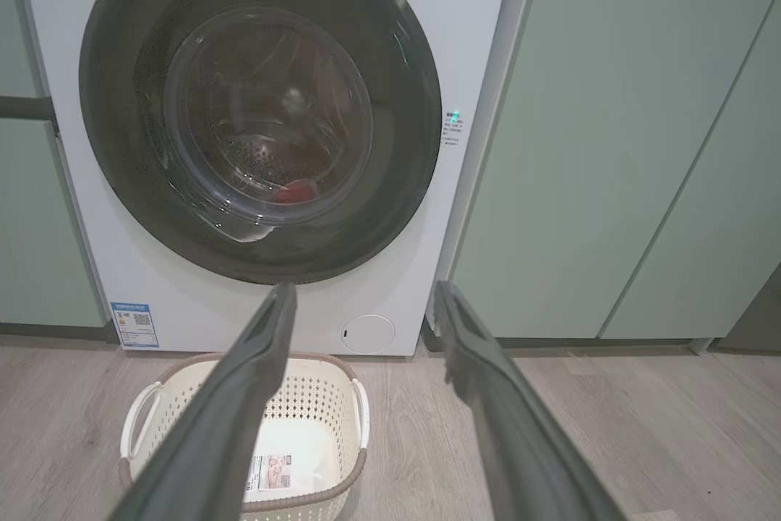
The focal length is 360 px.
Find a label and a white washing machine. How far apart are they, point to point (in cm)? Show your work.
Label: pixel (131, 313), depth ≈ 67.2 cm
White washing machine: pixel (263, 118), depth ≈ 54.3 cm
Gap in the image plane ≈ 43.9 cm
Depth gap = 67.2 - 54.3 = 12.9 cm
Straight-line distance = sqrt(gap in the image plane^2 + depth gap^2) = sqrt(43.9^2 + 12.9^2) = 45.8 cm
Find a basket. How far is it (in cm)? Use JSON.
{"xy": [314, 428], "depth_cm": 63.7}
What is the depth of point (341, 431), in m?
0.594
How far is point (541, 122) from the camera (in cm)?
57.5
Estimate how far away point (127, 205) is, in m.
0.531
